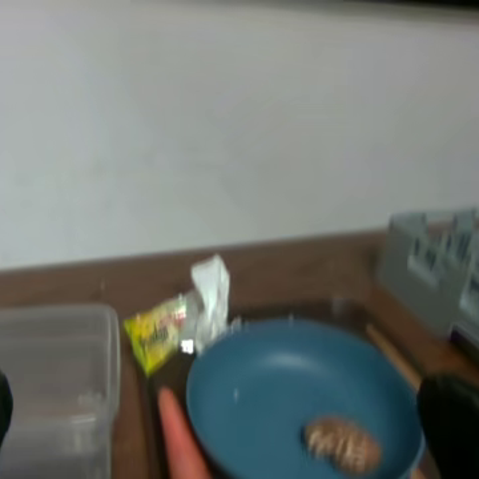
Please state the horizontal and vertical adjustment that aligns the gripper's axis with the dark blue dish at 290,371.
0.075 m to the right, 0.250 m down
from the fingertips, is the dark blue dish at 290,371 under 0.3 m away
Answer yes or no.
no
